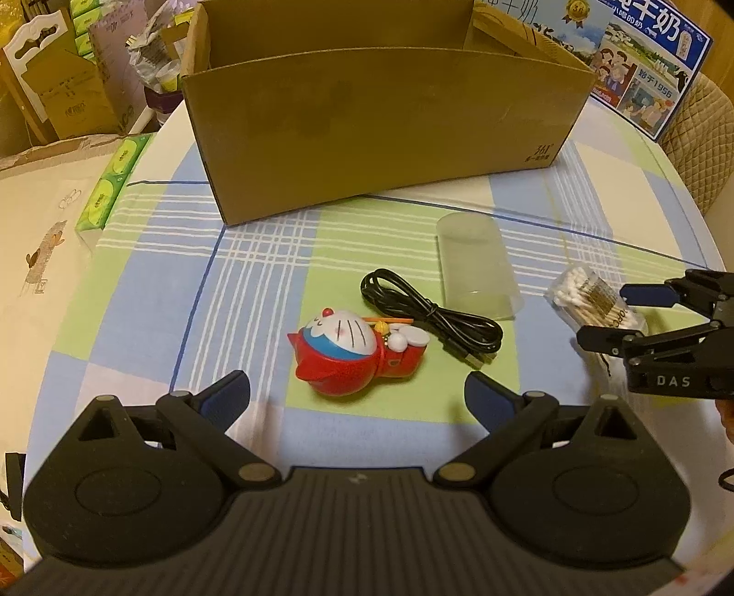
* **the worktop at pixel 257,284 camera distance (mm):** 218
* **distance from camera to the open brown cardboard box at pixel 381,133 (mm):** 208
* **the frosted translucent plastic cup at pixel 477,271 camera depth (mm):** 236
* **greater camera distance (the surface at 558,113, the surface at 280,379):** surface at 558,113
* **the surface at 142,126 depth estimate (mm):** 809
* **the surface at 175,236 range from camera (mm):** 233
